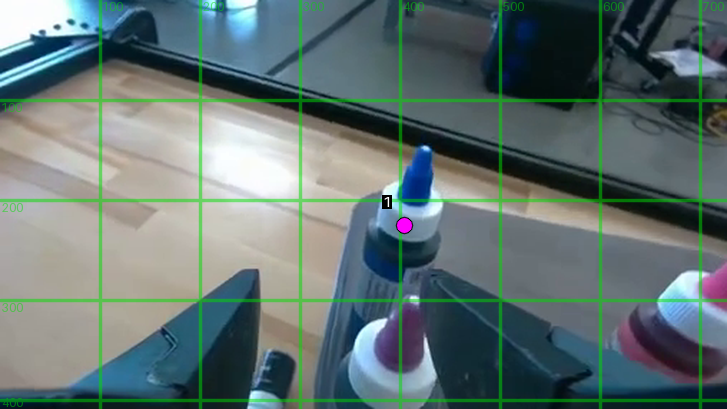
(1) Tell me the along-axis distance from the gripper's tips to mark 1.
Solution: About 96 mm.
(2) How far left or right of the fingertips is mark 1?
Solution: 32 mm right.
